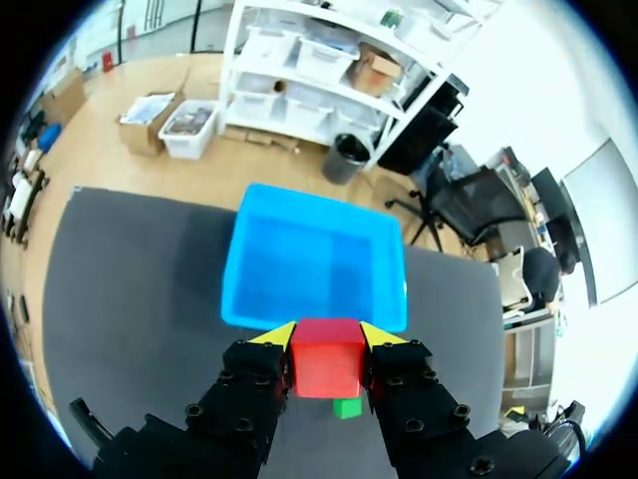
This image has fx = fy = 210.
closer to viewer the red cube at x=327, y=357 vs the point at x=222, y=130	the red cube at x=327, y=357
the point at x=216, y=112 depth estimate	101.7 cm
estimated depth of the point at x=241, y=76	93.3 cm
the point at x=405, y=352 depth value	7.7 cm
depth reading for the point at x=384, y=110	103.2 cm
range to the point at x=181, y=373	18.3 cm
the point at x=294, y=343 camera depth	8.6 cm
